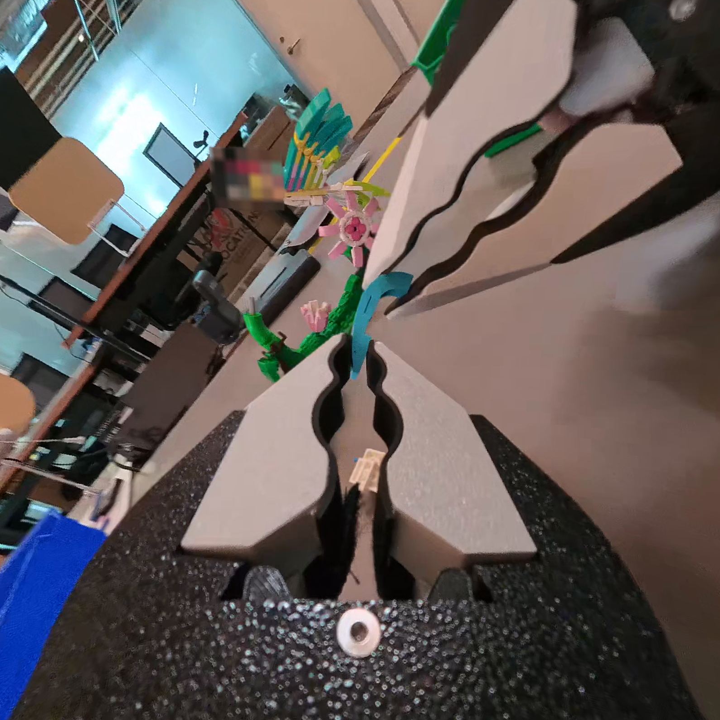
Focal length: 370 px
Q: distance camera the spot at column 296, row 551
A: About 6.7 cm.
Q: What's the depth of the spot at column 710, row 276 in this frame?
A: About 16.3 cm.
Q: How far from the camera would you say the spot at column 12, row 55 is?
A: About 288.3 cm.
